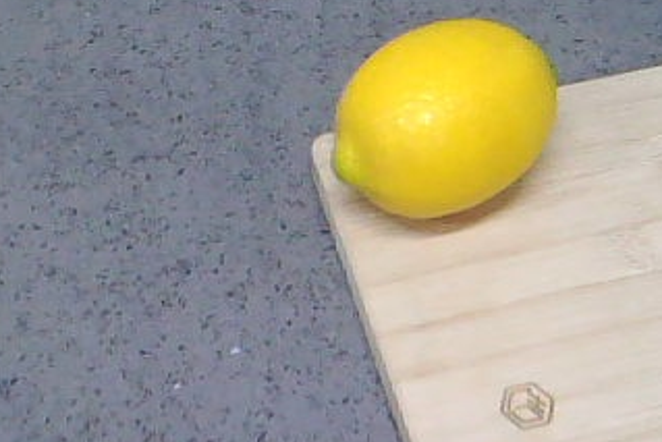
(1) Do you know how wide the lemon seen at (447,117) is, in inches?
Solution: 3.0in.
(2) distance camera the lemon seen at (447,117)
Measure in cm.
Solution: 33.7cm.
